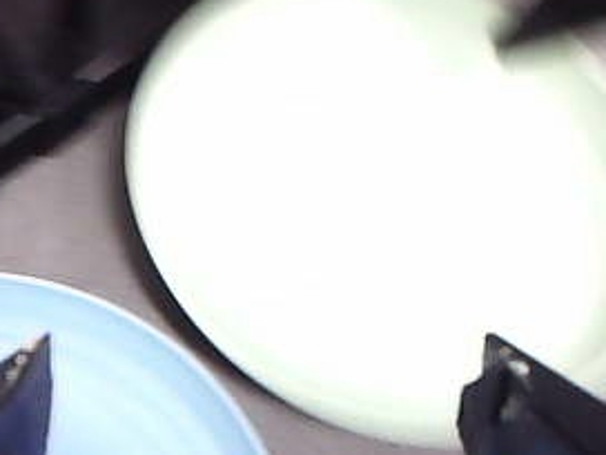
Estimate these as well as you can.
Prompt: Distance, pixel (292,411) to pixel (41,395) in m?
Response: 0.241 metres.

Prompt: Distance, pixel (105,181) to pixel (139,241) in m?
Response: 0.030 metres.

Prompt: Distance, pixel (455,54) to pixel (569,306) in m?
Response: 0.132 metres.

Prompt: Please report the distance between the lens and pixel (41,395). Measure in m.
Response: 0.110 metres.

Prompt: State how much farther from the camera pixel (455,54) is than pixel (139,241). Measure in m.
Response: 0.088 metres.

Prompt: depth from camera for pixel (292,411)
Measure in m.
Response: 0.346 metres.

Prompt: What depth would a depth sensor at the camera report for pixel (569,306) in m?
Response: 0.390 metres.

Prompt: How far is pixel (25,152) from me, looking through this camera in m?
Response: 0.369 metres.

